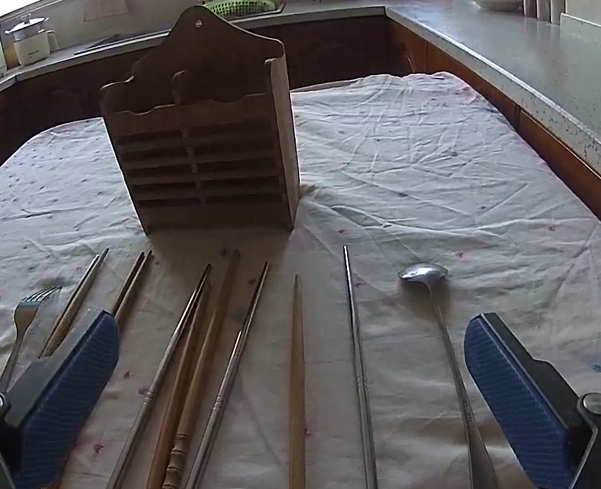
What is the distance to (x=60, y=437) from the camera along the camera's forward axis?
7.6 cm

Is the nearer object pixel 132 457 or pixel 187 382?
pixel 132 457

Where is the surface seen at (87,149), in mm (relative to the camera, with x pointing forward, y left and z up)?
(589, 328, 139)

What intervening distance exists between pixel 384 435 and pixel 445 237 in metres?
0.173

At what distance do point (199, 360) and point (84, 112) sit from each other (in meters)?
1.507

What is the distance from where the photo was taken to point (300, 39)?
1289mm

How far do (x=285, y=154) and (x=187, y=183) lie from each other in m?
0.086

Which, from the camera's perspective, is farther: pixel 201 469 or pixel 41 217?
pixel 41 217

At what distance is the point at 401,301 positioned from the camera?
27.7 cm

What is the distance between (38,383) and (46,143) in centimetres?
72.3

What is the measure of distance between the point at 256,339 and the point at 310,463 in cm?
9.4

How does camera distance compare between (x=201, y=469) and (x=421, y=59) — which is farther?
(x=421, y=59)

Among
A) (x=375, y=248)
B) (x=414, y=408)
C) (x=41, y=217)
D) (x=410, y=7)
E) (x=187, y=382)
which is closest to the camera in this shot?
(x=414, y=408)

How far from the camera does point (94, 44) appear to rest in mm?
1509

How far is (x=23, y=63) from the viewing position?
58.25 inches

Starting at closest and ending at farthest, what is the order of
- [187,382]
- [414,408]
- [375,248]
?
1. [414,408]
2. [187,382]
3. [375,248]

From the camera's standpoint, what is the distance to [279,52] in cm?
33.2

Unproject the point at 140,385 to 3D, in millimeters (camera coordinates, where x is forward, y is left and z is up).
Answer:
(242, 97, -90)

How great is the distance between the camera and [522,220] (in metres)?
0.326

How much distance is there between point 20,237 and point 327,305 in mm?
348

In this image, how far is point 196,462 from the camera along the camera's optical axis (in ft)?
0.640

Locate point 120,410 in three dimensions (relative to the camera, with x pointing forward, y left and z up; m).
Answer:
(0.227, 0.106, -0.102)

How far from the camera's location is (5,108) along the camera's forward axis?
128.3cm
